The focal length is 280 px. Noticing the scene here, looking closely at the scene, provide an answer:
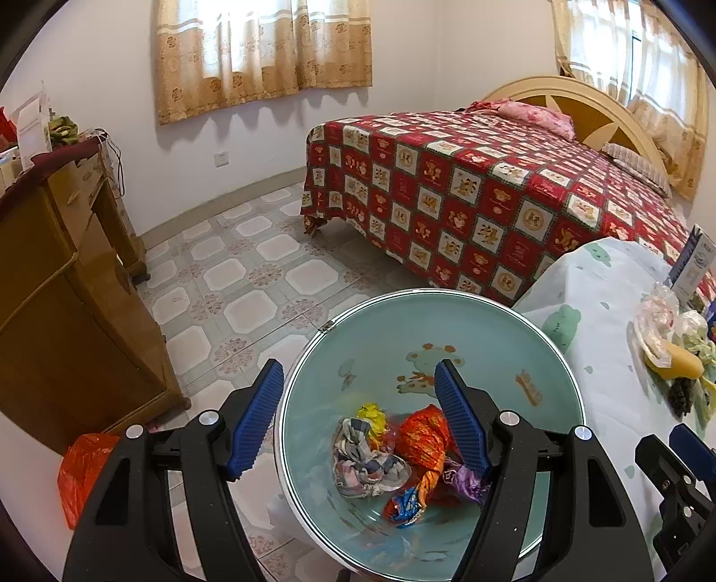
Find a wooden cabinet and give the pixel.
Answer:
(58, 278)

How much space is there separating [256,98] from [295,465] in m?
1.745

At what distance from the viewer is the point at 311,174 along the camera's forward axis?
1060mm

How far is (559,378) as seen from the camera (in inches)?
6.46

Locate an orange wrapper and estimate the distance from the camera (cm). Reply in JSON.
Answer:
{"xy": [425, 443], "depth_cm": 25.9}

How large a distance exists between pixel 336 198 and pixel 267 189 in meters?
0.931

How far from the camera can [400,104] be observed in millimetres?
2041

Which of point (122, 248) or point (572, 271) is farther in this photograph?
point (122, 248)

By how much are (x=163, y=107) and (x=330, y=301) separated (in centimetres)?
134.6

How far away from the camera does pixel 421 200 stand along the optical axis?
2.440 feet

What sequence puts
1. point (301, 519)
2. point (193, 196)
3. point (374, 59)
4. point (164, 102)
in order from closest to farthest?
point (301, 519) → point (164, 102) → point (193, 196) → point (374, 59)

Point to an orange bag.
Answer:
(83, 470)

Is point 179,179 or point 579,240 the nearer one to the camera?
point 579,240

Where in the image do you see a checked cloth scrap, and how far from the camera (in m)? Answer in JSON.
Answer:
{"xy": [365, 461], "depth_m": 0.238}

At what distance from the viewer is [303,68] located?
1257 mm

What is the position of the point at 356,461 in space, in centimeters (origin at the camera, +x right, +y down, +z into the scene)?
(-0.1, 16.7, 24.0)

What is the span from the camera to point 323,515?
0.450 ft

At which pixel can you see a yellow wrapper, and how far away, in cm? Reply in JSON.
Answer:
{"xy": [374, 414], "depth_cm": 29.0}

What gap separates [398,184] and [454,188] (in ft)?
0.641

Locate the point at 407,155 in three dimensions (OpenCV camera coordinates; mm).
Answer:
(138, -387, 692)

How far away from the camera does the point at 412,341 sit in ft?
0.864

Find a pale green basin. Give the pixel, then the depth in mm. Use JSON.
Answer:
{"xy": [501, 323], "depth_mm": 210}

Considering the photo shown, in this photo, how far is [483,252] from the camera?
0.664 metres
